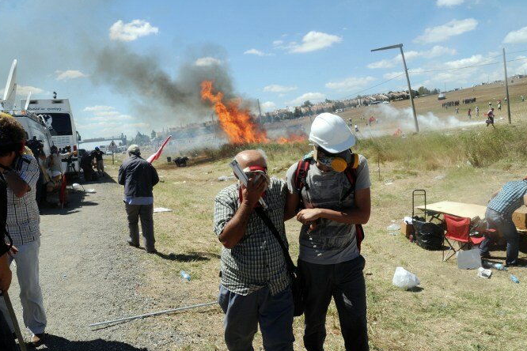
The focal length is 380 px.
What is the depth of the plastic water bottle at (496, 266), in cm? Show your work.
Endpoints: (482, 264), (507, 268)
Physical size: about 39.0 cm
Size in pixels = sqrt((507 - 482)^2 + (268 - 264)^2) = 25 px
Distance = focal length * physical size / size in pixels = 380 * 39.0 / 25 = 592.8 cm
